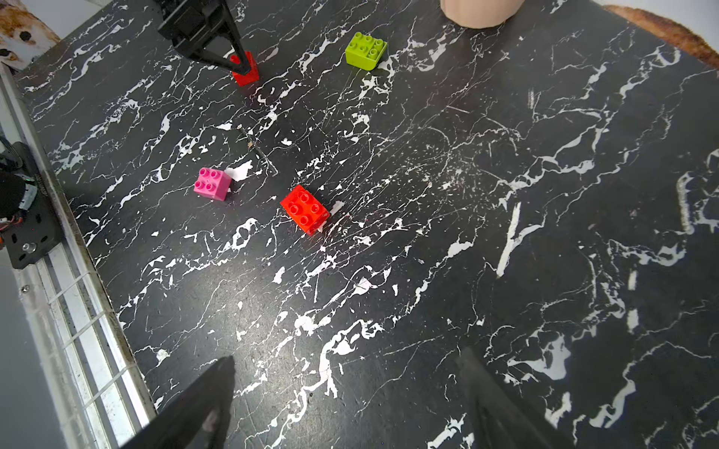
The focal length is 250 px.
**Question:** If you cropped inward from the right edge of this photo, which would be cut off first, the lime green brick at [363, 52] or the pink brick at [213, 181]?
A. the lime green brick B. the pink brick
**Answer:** A

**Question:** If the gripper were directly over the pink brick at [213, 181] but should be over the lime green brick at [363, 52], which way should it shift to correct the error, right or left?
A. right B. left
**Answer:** A

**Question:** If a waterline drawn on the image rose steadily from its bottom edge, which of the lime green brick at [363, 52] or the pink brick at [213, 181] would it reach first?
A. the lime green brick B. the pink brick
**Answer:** B

